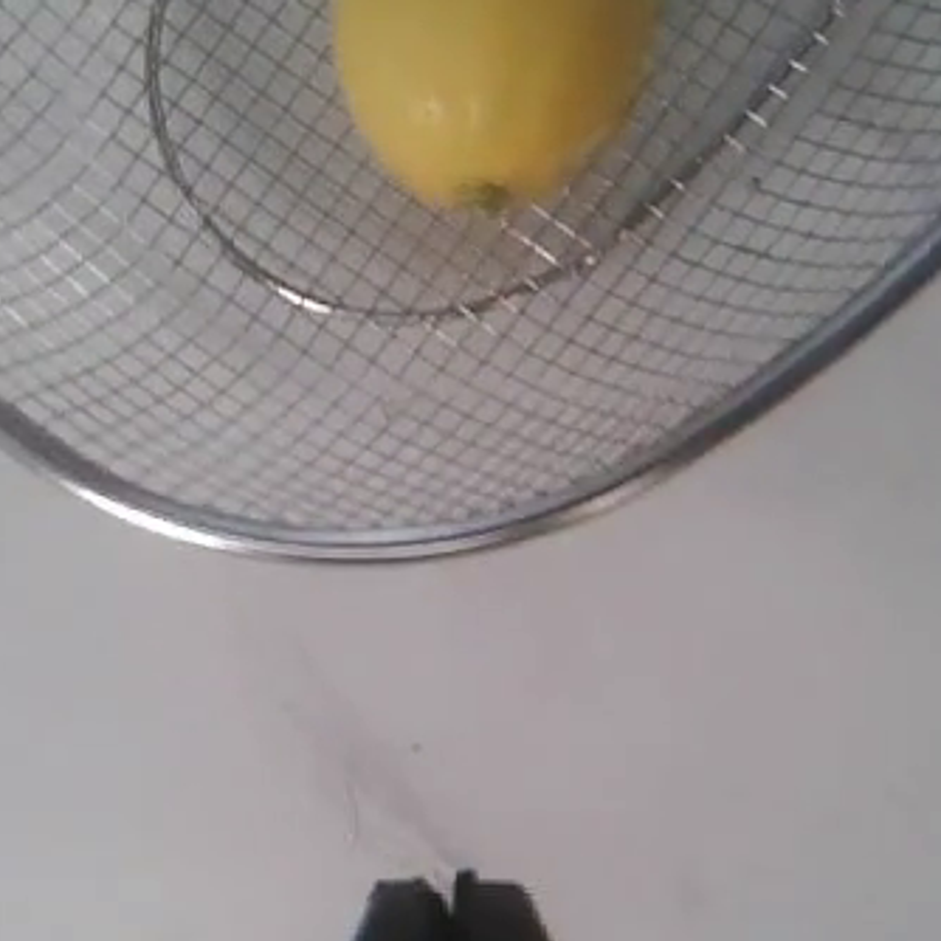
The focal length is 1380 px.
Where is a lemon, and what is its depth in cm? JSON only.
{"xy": [480, 100], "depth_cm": 23.1}
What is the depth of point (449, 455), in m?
0.289
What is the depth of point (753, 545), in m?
0.286
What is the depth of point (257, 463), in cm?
29.1
